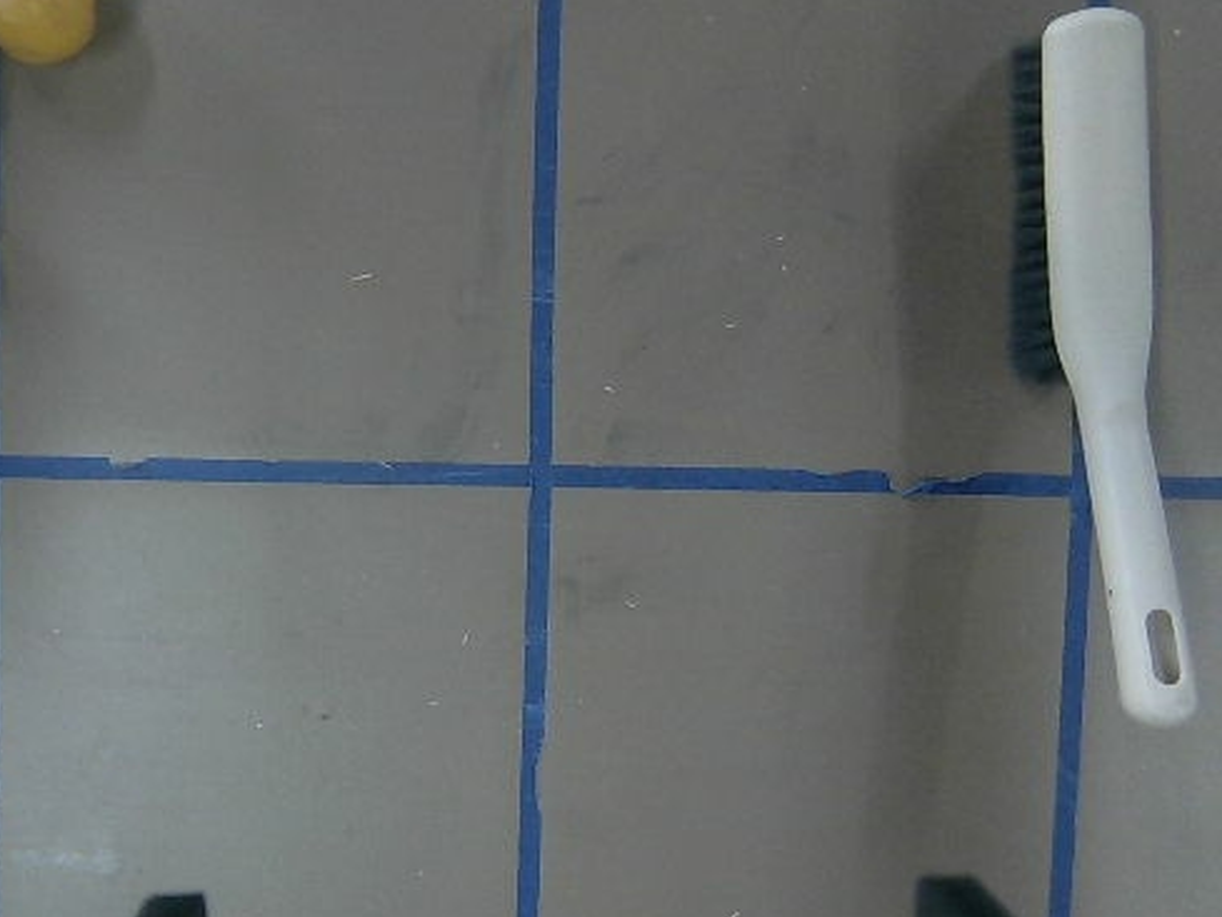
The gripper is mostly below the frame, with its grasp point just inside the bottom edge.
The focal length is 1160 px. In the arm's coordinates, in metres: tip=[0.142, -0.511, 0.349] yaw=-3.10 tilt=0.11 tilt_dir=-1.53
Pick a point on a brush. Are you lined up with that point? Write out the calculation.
Brush: pixel (1080, 263)
Where the gripper would land: (502, 632)
Error right in the picture ≈ 0.224 m
Error up in the picture ≈ 0.146 m
Picture right, in the arm's axes = (cos(yaw), sin(yaw)) = (cos(-3.10), sin(-3.10)) = (-0.999, -0.042)
Picture up, in the arm's axes = (-sin(yaw), cos(yaw)) = (0.042, -0.999)
Move = error right · picture right + error up · picture up = 0.224 · (-0.999, -0.042) + 0.146 · (0.042, -0.999) = (-0.218, -0.155) m
New position = tip + move = (0.142, -0.511) + (-0.218, -0.155) = (-0.076, -0.666) m
Distance to move = √((-0.218)² + (-0.155)²) = 0.267 m
Lined up (within 0.02 m)? 0.267 ≥ 0.02, so no
